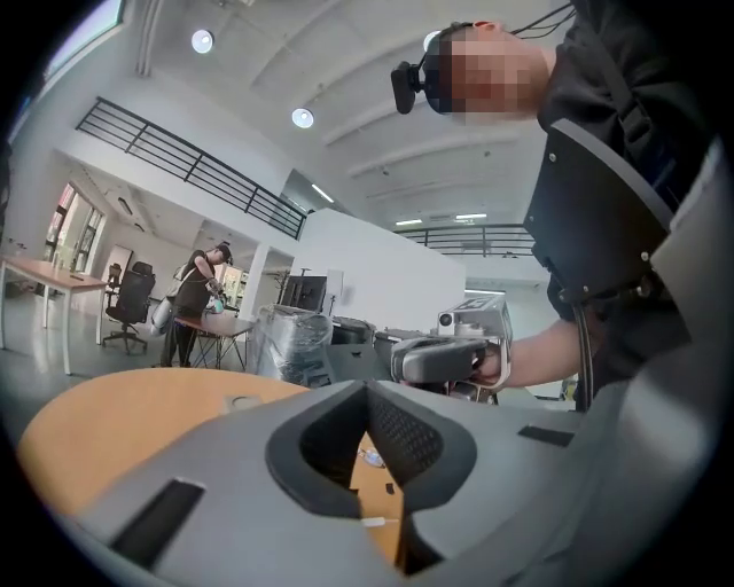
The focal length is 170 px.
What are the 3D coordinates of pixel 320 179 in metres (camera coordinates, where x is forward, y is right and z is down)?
(6.385, -1.929, -4.623)

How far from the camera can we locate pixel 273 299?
846.0 cm

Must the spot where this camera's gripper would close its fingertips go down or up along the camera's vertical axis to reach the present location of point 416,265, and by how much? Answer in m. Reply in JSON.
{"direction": "up", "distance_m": 0.543}

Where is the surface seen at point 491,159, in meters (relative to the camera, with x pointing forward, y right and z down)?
(4.671, 4.631, -4.833)

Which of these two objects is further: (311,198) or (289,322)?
(311,198)

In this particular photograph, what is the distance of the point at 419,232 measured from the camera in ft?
19.637

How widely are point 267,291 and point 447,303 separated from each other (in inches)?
343.50

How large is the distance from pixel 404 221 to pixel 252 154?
7.867 meters

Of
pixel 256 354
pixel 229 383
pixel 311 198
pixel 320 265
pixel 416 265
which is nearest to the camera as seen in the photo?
pixel 229 383

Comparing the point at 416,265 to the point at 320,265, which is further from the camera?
the point at 320,265

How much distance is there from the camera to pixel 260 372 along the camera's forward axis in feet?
5.296

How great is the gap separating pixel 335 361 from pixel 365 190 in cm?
896.4

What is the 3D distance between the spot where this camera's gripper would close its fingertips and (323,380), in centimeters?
139.5

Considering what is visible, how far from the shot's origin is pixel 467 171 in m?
5.591

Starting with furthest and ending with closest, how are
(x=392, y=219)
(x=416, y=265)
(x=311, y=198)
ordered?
(x=392, y=219) → (x=311, y=198) → (x=416, y=265)

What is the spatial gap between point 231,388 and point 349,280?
11.644ft

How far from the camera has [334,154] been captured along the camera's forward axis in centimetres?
630.3

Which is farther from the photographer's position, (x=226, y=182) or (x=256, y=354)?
(x=226, y=182)

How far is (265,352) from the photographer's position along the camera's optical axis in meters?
1.649

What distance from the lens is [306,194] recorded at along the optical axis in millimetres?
7405

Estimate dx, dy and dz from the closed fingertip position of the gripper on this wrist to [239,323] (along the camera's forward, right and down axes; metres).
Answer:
(2.160, -1.960, 0.472)

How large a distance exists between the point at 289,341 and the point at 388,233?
321.6cm

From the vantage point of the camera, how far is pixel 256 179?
4.499 m

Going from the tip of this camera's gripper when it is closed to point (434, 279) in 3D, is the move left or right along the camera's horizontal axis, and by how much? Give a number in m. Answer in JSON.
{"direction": "right", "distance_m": 1.260}

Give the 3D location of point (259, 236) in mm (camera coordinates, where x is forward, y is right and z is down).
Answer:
(4781, -3342, -1660)

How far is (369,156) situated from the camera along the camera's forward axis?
6.174 metres

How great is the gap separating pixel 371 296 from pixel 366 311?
0.340 metres
